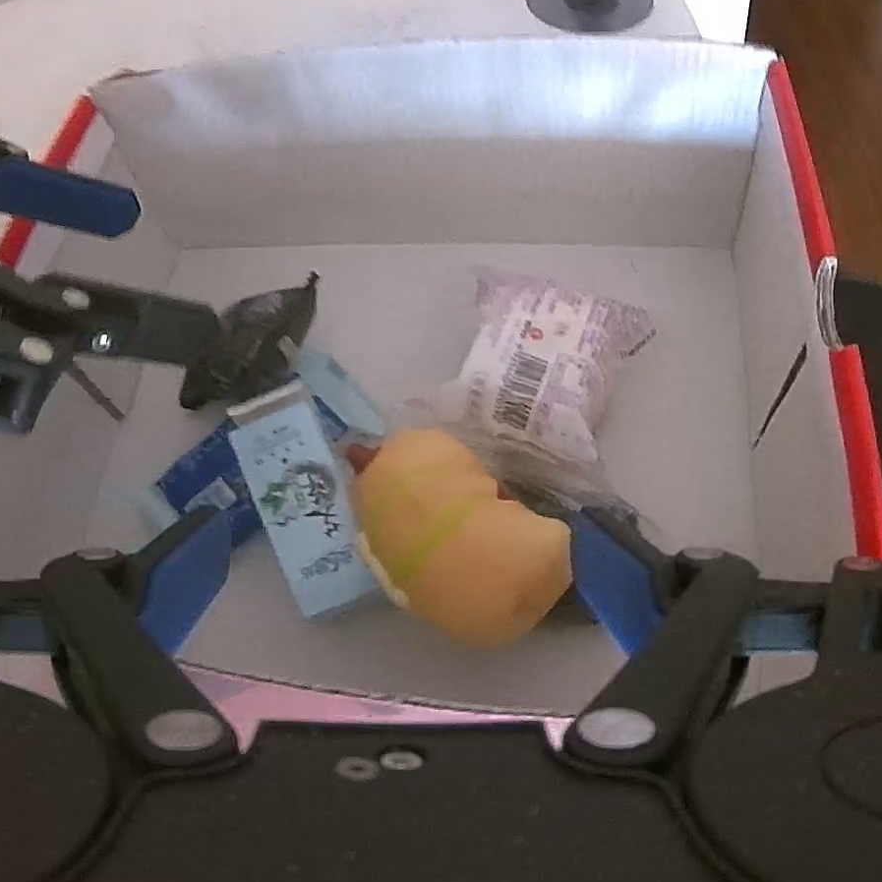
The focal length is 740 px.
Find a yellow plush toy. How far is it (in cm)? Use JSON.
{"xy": [470, 561], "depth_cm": 19.3}
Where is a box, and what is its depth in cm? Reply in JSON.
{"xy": [645, 171], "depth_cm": 28.0}
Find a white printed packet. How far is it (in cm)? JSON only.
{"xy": [542, 362], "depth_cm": 24.0}
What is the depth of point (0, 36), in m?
0.58
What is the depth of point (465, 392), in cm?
24.0
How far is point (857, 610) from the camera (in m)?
0.07
